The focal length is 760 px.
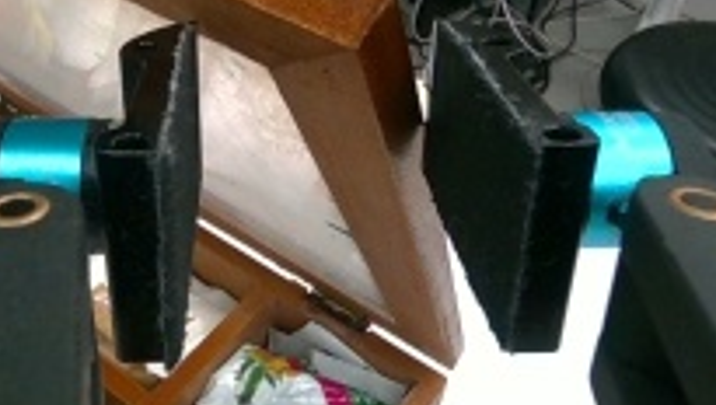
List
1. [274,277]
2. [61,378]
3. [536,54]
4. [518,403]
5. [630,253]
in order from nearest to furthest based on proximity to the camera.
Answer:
1. [61,378]
2. [630,253]
3. [274,277]
4. [518,403]
5. [536,54]

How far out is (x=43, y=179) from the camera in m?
0.082

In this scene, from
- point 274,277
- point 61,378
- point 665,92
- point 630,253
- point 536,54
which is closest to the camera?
point 61,378

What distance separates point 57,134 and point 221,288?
0.197 metres

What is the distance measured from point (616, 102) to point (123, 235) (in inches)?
34.79

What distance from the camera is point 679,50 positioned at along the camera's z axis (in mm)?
926

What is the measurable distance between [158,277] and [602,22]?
1893mm

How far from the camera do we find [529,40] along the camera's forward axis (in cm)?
170.2

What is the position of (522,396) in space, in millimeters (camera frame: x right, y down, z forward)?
(61, 73, 311)

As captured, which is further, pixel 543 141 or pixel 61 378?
pixel 543 141

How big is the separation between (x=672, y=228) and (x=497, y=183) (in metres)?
0.022

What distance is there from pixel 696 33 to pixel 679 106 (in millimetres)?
158

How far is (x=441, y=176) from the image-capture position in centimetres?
11.4

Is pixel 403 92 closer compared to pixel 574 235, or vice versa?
pixel 574 235

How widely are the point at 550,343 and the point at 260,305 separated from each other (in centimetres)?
17.8

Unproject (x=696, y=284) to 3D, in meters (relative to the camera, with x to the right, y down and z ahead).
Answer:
(0.027, 0.006, 0.067)

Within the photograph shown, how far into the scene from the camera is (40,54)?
0.224m

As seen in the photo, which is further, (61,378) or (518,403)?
(518,403)

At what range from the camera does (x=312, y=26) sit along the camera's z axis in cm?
9.8

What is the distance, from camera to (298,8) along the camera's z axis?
0.100m

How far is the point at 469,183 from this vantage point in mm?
101

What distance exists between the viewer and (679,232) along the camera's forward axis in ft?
0.242

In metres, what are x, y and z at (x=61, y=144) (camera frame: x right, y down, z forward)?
(-0.034, -0.007, 0.083)
